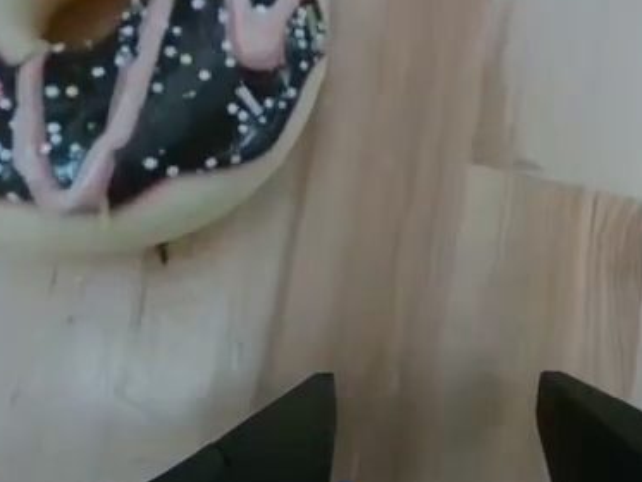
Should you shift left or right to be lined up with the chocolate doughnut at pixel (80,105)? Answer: left
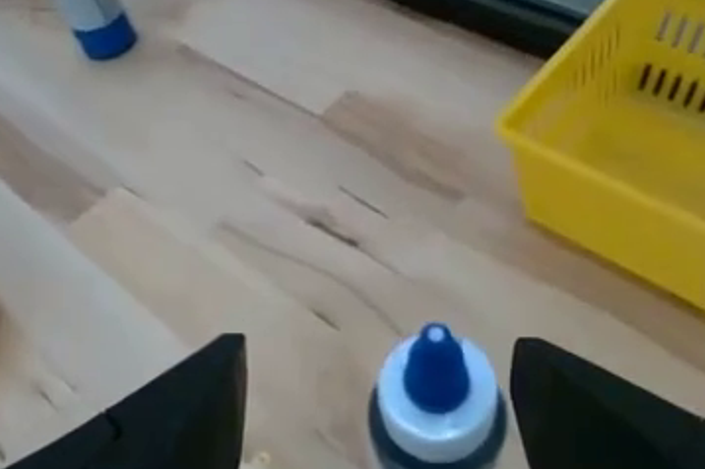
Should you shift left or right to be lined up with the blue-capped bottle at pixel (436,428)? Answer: right
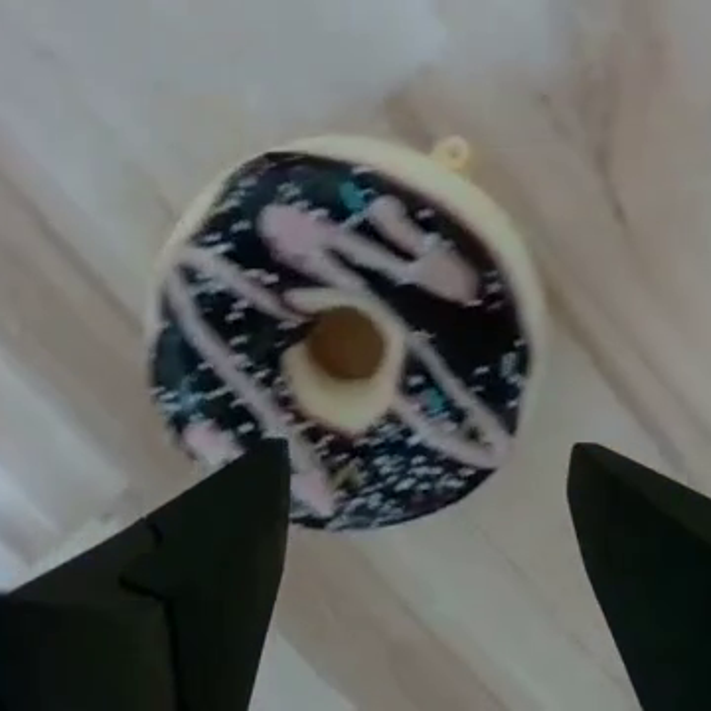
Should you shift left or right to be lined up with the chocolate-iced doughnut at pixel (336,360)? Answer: left
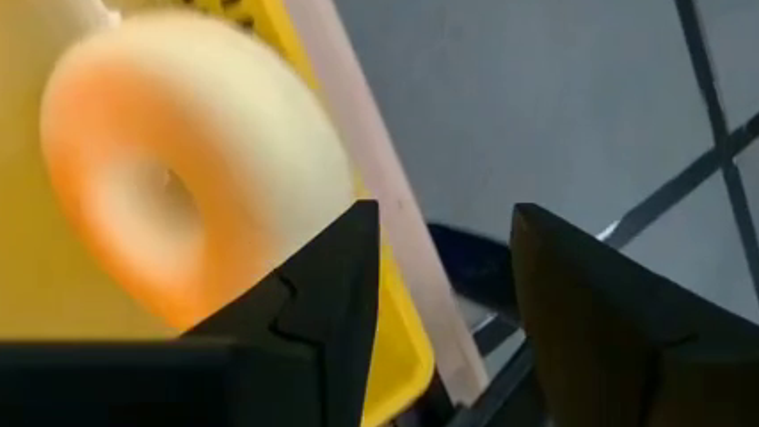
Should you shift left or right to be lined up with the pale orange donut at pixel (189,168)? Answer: left
